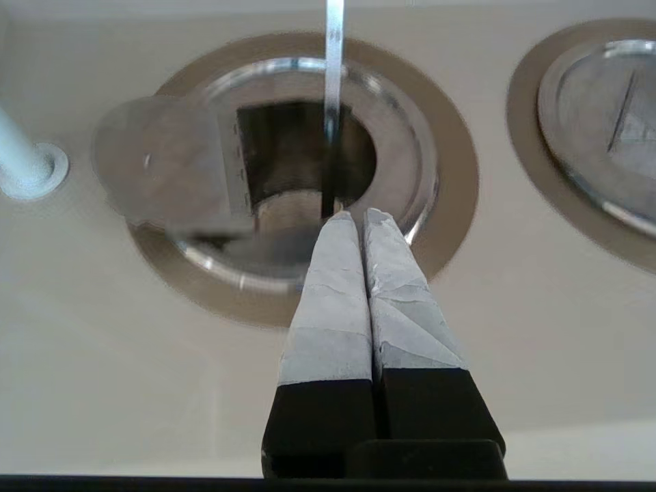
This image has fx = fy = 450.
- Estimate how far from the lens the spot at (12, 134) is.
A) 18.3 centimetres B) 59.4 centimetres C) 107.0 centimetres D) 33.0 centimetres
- D) 33.0 centimetres
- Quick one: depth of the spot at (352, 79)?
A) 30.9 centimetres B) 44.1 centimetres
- B) 44.1 centimetres
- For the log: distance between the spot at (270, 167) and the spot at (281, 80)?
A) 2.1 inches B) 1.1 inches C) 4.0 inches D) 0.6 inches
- C) 4.0 inches
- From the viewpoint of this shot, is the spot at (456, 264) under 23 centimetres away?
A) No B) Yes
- A) No
